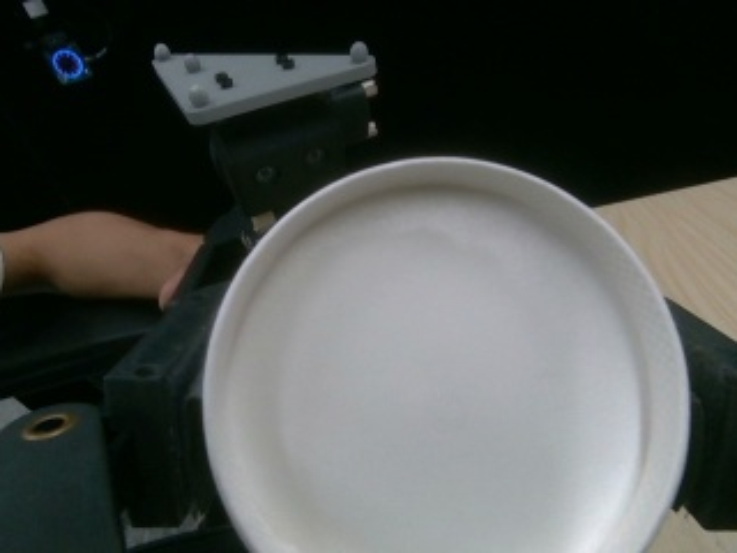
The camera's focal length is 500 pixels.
please estimate depth for point (461, 379)
1. 4.6 cm 2. 11.6 cm 3. 18.5 cm 4. 7.3 cm
4.
Is the cup near (450, 369) nearer to the camera than point (24, 139), or the other way round?
1. point (24, 139) 2. the cup near (450, 369)
2.
How far does the camera sit from point (127, 273)?
1. 36.1 cm 2. 54.9 cm
1.
please estimate depth for point (254, 494)
1. 6.4 cm 2. 3.3 cm
1.
